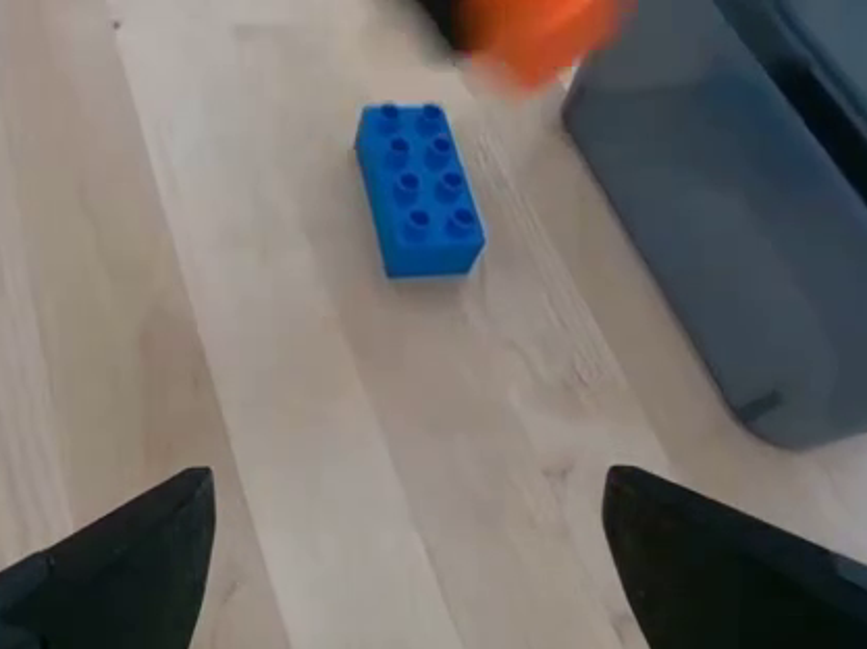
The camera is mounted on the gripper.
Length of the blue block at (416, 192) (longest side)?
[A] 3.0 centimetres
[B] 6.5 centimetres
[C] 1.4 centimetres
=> B
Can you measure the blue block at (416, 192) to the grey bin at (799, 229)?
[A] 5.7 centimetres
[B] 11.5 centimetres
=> B
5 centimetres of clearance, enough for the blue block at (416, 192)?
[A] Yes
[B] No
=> A
